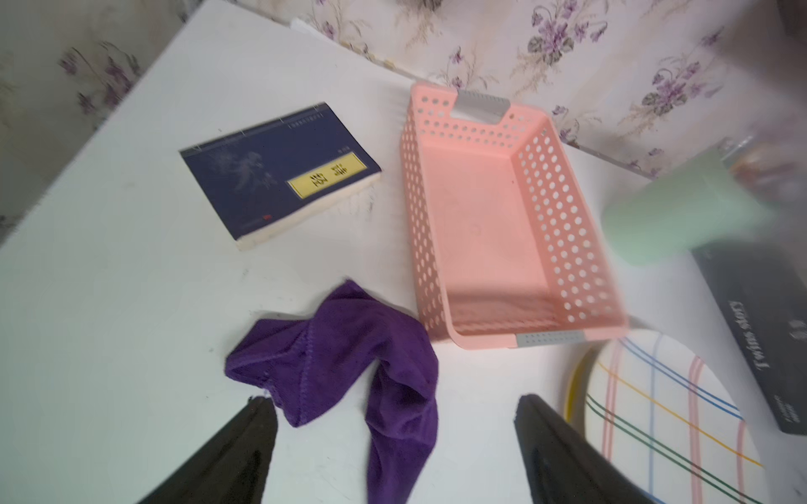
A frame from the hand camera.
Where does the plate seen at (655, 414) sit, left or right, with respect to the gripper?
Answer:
Right.
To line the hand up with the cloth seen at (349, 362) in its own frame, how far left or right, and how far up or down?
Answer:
0.044 meters left, 0.114 meters down.
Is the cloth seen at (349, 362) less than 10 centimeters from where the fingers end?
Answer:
No.
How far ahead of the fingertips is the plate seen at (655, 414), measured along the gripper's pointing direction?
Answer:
About 0.143 meters.
